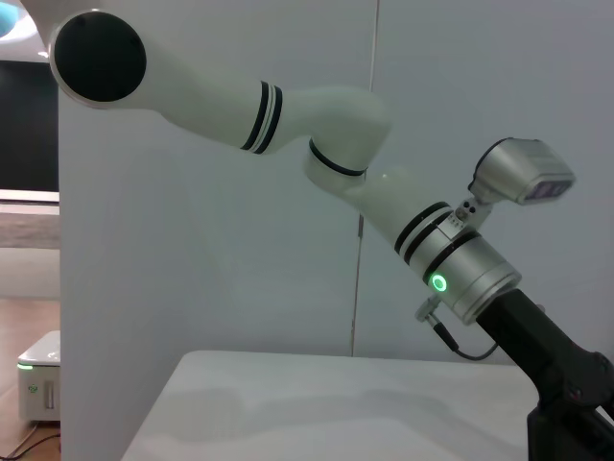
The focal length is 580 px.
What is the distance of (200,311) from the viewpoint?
2.529ft

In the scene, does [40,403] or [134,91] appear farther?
[40,403]

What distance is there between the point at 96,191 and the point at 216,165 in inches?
6.08

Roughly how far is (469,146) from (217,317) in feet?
1.292

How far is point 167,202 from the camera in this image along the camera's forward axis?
74.3cm

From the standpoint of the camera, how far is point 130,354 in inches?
30.55

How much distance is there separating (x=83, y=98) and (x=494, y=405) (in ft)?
1.789

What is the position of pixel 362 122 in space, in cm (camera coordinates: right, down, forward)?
(4.2, -9.5, 50.3)

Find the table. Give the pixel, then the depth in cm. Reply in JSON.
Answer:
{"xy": [336, 402], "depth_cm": 63.8}

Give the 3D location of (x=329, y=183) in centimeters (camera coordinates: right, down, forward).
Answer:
(1.5, -4.5, 54.2)

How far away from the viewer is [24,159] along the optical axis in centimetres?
501.4

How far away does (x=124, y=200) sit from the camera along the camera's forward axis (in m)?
0.741

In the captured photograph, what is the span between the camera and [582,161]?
74.0 cm

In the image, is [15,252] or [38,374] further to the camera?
[15,252]

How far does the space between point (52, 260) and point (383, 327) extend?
4765 millimetres

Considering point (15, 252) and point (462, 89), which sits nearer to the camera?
point (462, 89)

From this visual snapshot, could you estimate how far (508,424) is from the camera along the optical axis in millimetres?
634

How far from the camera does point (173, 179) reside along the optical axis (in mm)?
738
